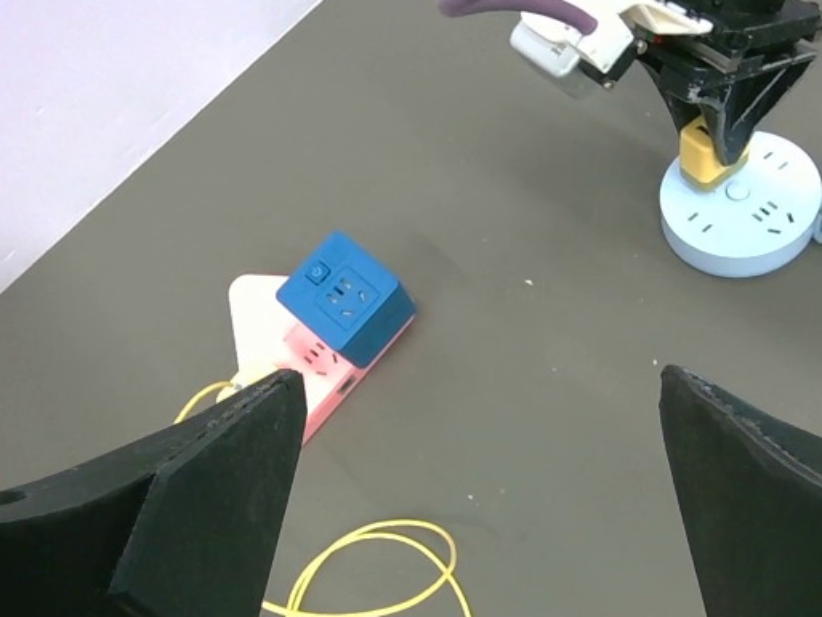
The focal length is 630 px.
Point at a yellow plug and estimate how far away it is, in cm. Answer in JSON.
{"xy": [704, 172], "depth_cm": 39.6}
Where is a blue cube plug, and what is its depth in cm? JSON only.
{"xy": [356, 305], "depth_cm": 38.4}
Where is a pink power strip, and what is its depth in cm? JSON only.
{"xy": [273, 340], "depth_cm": 44.2}
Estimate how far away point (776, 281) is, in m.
0.413
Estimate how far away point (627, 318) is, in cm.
42.8
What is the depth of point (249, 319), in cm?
44.8
